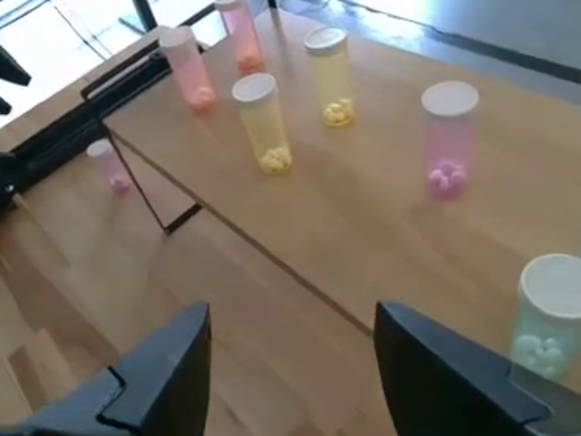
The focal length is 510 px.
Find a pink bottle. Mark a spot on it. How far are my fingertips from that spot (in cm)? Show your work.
Where the fingertips would meet: pixel (302, 319), depth ≈ 10.9 cm
Pink bottle: pixel (450, 99), depth ≈ 24.7 cm
Ahead = object depth - fingertip depth = 24.7 - 10.9 = 13.8 cm
Right of the fingertips ≈ 8.6 cm
Down from the fingertips ≈ -8.4 cm
Distance = sqrt(ahead^2 + right^2 + down^2) = sqrt(13.8^2 + 8.6^2 + (-8.4)^2) = 18.3 cm
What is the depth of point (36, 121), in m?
0.748
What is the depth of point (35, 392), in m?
0.450
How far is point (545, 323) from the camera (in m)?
0.177
